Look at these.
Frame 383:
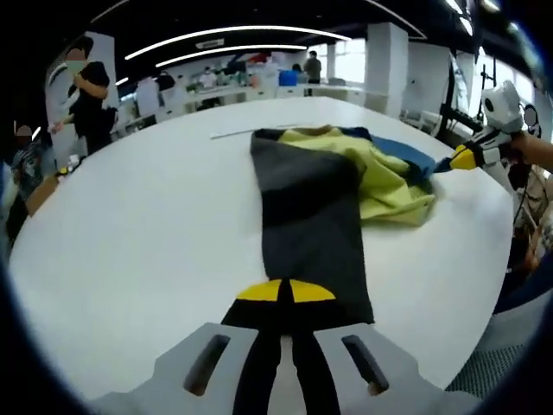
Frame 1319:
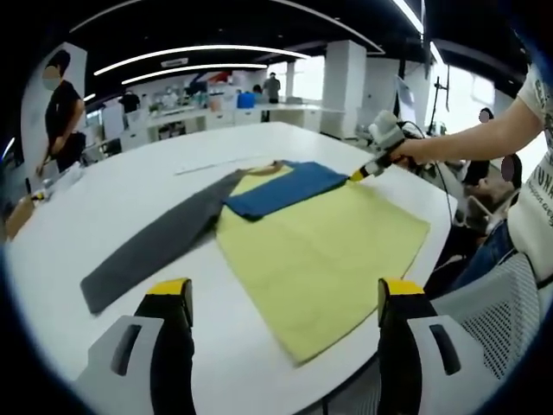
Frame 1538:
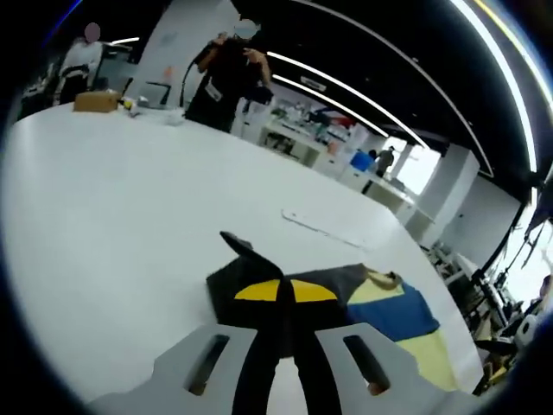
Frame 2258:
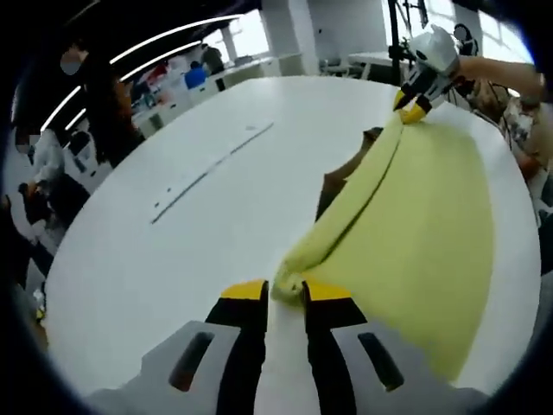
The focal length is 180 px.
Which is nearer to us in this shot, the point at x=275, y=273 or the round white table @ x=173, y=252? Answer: The point at x=275, y=273.
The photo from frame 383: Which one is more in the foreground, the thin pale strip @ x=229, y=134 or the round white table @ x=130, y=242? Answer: The round white table.
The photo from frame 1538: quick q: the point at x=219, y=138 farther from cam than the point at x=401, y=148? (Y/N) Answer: N.
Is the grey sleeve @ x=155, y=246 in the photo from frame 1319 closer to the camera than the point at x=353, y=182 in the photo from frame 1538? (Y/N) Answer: Y.
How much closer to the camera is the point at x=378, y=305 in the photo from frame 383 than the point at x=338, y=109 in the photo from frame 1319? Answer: 3524 millimetres.
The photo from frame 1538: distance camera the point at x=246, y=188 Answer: 507 millimetres.
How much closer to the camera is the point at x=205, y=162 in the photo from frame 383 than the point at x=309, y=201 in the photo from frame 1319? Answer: 60 millimetres.
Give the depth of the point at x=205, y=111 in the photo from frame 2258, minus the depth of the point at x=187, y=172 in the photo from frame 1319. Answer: 88 millimetres.
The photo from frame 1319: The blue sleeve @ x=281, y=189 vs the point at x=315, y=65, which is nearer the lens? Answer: The blue sleeve @ x=281, y=189.
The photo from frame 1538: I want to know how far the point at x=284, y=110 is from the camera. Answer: 5166 millimetres.
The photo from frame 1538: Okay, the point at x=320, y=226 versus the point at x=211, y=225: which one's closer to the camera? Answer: The point at x=211, y=225.
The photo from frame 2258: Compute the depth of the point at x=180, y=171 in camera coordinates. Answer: 313 millimetres.
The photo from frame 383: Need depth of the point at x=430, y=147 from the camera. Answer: 400 millimetres.
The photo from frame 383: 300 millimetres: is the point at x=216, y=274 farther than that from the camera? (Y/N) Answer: N.
